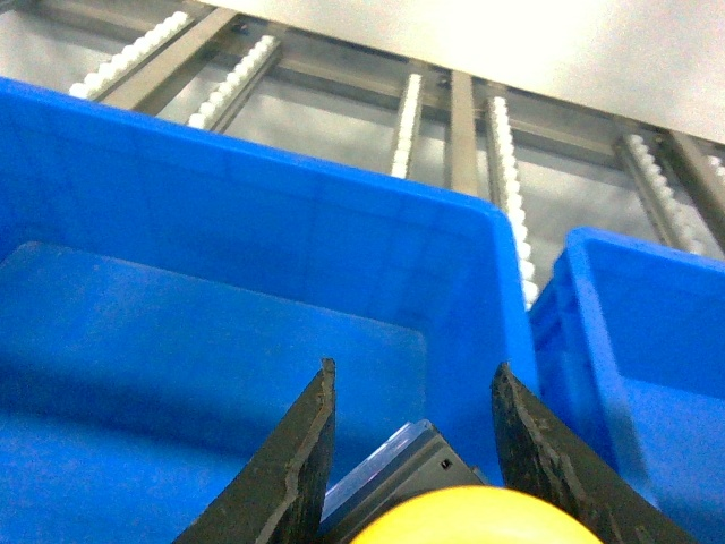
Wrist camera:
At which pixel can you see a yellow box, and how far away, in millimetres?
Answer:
I can't answer that: there isn't a yellow box in the photo.
Which of these is closer to the viewer: the blue box seen at 284,170 or the surface at 437,459? Reply in plain English.
Answer:
The surface at 437,459 is nearer.
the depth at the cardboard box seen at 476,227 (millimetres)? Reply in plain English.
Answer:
I don't see the cardboard box anywhere in the frame.
